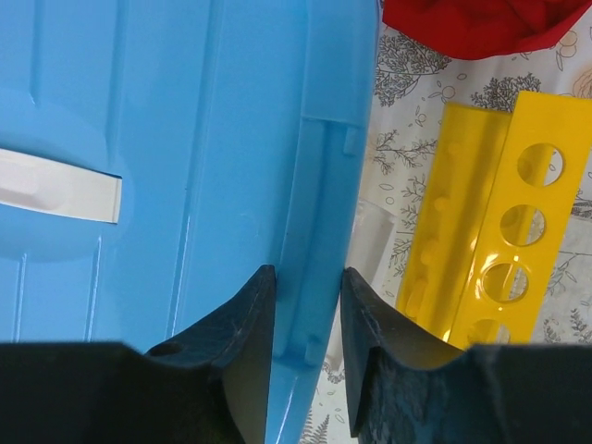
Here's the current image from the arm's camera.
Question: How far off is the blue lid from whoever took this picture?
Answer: Roughly 0.155 meters.

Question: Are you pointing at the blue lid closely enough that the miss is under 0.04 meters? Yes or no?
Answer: No.

